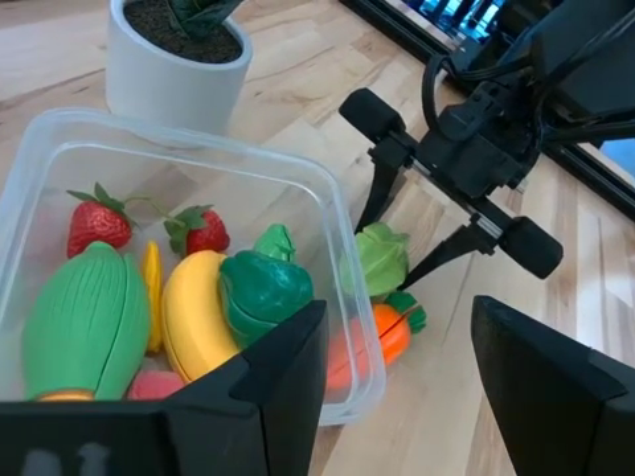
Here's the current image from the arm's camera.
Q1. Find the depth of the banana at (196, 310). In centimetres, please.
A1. 22.8 cm.

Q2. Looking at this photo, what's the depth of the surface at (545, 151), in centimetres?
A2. 64.2 cm.

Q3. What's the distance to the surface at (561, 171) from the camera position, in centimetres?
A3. 63.6 cm.

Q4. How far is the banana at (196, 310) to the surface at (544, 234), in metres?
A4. 0.223 m.

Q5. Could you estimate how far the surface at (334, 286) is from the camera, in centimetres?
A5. 25.5 cm.

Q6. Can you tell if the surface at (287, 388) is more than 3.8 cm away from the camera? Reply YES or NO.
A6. YES.

